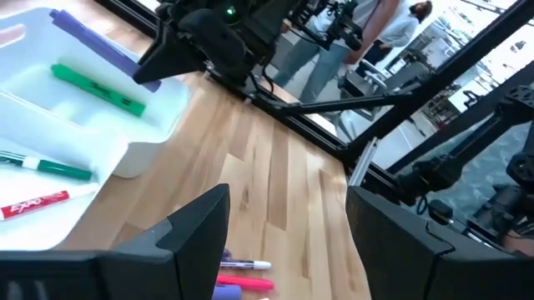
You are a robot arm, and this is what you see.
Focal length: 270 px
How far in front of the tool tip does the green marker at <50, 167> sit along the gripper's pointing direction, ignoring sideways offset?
That'd be 15 centimetres.

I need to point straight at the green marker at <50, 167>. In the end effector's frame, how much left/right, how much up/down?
Aligning the claw with the green marker at <50, 167> in the tool frame takes 23 centimetres to the left and 5 centimetres down.

